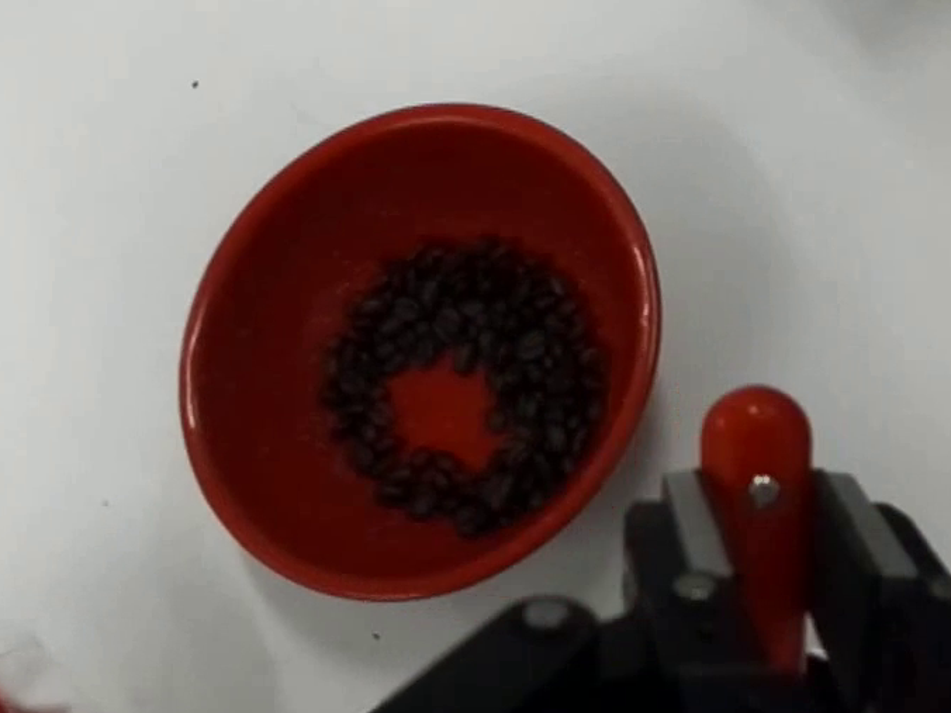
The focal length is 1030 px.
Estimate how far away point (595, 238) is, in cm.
32.7
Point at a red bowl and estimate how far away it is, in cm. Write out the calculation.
Pixel: (445, 172)
Edges: (261, 561), (575, 142)
Apparent span = √((575 − 261)² + (561 − 142)²) = 524 px
True span ≈ 15.7 cm
Distance from the camera = focal length × true span ÷ apparent span = 1030 × 15.7 ÷ 524 = 30.9 cm
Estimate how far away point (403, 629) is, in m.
0.359
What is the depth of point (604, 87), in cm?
38.7
